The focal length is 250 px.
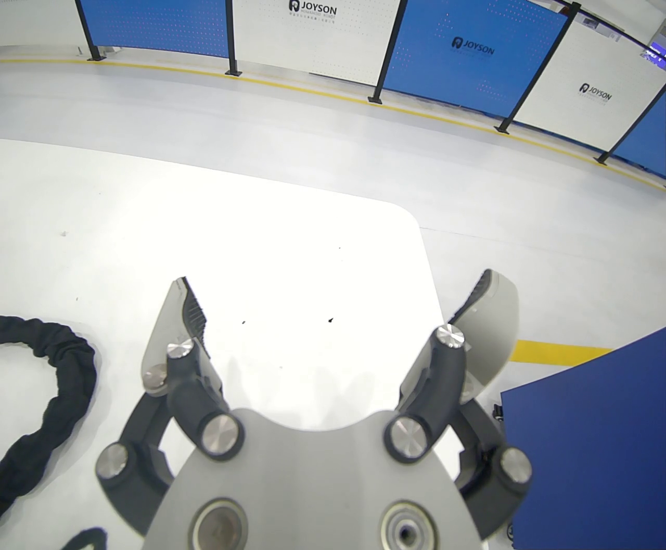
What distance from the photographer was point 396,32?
6.638 feet

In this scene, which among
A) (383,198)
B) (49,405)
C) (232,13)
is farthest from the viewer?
(232,13)

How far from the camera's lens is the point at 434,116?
2.452m

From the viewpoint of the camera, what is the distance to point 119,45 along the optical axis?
2.191 meters

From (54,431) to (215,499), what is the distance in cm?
22.1

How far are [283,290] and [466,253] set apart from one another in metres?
1.319

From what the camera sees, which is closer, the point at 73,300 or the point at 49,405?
the point at 49,405

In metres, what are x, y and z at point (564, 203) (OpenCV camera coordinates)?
(1.997, -0.485, 1.854)

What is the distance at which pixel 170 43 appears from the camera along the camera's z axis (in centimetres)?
218.2

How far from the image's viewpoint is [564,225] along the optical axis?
165.9cm

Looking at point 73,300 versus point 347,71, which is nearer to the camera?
point 73,300

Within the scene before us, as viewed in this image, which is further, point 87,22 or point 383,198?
point 87,22

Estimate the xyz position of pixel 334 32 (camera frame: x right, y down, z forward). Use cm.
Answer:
(14.6, -201.1, 206.5)

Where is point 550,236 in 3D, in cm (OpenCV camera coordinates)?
(154.4, -18.3, 154.0)

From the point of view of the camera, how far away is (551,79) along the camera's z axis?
2.164m

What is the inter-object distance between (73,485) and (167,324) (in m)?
0.198

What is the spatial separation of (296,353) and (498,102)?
3319 mm

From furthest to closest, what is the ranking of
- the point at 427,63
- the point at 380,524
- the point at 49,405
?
the point at 427,63 > the point at 49,405 > the point at 380,524

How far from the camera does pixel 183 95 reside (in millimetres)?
1918

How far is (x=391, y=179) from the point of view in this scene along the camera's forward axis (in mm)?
1618

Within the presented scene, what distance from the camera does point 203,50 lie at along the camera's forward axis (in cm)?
221.7

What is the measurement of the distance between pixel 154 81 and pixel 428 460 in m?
2.902

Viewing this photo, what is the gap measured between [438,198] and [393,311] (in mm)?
1525
